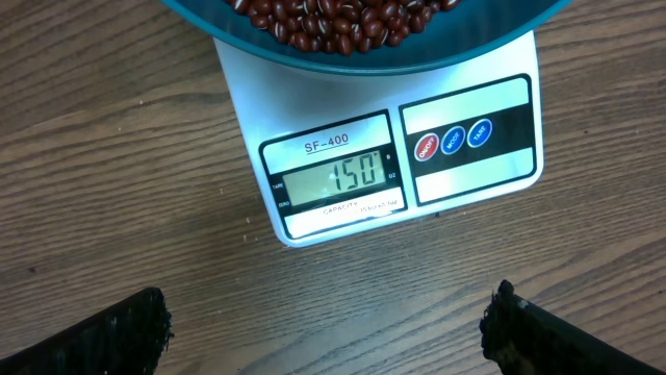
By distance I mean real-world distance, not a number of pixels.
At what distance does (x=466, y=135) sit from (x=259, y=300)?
0.155m

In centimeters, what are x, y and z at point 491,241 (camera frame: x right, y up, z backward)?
(9.7, -3.3, -20.8)

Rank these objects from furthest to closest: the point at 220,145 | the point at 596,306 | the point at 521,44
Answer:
the point at 596,306, the point at 220,145, the point at 521,44

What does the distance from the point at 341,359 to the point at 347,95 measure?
6.52 inches

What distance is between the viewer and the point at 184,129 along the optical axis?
18.9cm

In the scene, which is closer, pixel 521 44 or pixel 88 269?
pixel 521 44

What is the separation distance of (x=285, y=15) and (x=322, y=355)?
19.6 centimetres

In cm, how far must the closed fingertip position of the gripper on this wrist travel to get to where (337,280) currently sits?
11.6

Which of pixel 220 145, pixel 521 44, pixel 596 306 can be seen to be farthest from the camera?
pixel 596 306

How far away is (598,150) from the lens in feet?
0.657

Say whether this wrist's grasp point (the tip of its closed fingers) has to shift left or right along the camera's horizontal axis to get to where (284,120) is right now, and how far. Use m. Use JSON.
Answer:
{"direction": "left", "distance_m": 0.024}

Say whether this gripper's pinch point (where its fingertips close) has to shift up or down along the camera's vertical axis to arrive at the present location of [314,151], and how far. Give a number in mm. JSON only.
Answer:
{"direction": "up", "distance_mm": 53}

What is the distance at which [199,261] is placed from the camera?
204mm

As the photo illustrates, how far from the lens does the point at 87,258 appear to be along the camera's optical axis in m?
0.200

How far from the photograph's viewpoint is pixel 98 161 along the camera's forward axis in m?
0.190

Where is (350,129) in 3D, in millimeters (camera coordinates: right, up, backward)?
(8, 30, -172)

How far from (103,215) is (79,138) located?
45 millimetres

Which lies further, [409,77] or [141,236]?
[141,236]

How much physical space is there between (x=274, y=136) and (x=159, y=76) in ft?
0.246

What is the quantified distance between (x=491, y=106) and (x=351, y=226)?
9.7 centimetres

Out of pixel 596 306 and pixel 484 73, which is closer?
pixel 484 73

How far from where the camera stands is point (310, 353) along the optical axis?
21.7 cm

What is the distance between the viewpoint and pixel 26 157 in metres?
0.188

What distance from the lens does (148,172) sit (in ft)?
0.632

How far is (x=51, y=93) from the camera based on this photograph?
183 millimetres

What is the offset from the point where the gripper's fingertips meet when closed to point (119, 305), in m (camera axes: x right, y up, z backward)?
(-0.050, 0.006, 0.016)

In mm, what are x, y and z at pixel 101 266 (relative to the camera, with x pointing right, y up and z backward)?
(-140, -47, -202)
